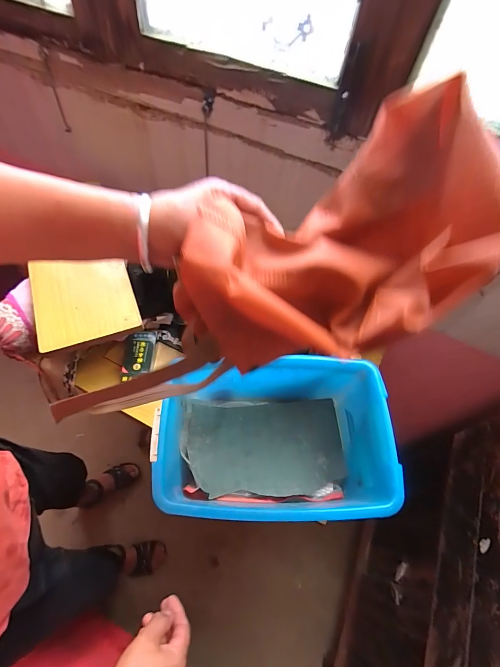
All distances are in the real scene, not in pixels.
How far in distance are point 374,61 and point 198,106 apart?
287mm

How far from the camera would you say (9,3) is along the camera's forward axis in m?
0.586

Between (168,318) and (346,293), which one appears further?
(168,318)

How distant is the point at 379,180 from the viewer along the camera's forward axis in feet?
0.958

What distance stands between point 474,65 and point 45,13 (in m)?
0.671

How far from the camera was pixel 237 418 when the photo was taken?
55.5cm

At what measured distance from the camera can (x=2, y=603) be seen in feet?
0.849

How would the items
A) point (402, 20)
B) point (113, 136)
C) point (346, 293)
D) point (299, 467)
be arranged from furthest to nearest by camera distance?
point (113, 136) > point (299, 467) > point (402, 20) > point (346, 293)

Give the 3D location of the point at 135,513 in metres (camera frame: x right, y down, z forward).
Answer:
(-0.438, 0.687, 1.086)

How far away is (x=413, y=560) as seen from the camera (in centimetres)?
77.3

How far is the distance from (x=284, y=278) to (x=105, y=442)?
1152 mm

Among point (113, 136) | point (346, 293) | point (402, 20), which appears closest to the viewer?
point (346, 293)

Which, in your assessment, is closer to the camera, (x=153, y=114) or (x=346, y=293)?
(x=346, y=293)

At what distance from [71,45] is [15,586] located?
2.704 feet

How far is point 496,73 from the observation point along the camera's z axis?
0.477m

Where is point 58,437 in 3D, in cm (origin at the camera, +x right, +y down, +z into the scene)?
(-72.4, 40.1, 109.4)

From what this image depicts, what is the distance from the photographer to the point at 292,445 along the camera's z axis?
1.790 feet

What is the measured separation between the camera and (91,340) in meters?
0.543

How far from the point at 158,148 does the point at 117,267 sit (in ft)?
0.893

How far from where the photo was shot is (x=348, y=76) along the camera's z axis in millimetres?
457

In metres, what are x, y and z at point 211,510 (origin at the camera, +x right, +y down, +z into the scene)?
(-0.049, 0.221, 0.360)

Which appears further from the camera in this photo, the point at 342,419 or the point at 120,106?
the point at 120,106

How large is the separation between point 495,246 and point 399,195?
0.123 metres
